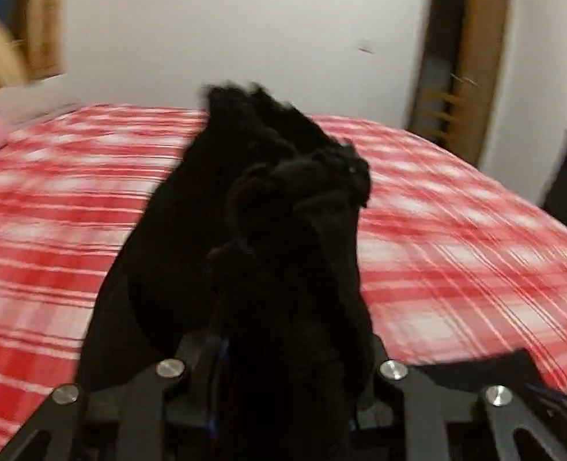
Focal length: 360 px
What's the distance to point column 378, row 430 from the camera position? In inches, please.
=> 2.6
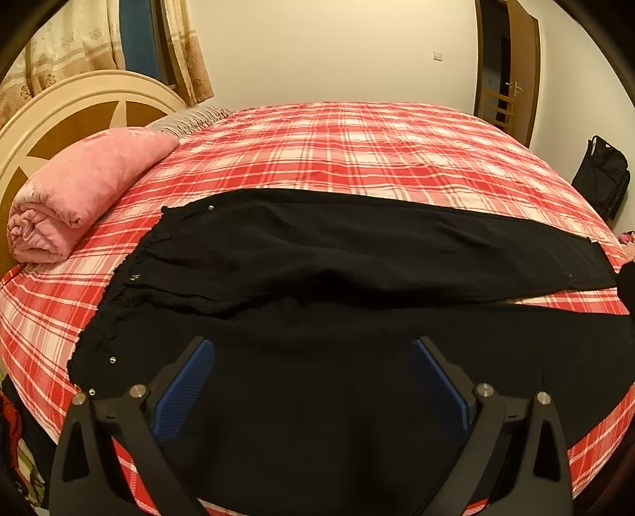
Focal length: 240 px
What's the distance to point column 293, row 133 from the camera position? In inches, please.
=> 25.0
